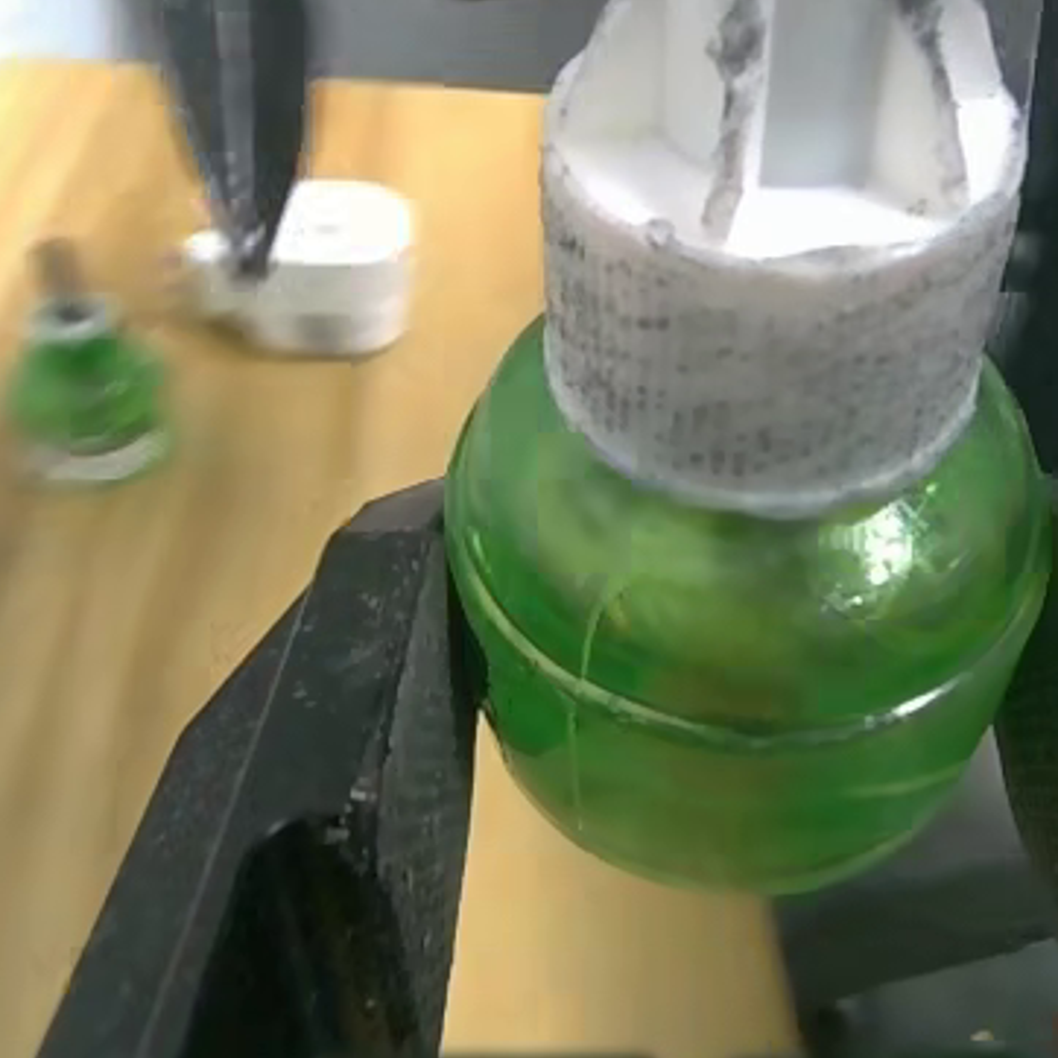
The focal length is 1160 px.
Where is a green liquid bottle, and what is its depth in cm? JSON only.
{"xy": [737, 702], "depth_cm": 6.6}
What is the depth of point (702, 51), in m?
0.055
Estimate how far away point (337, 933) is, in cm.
6.2
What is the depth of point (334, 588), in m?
0.073
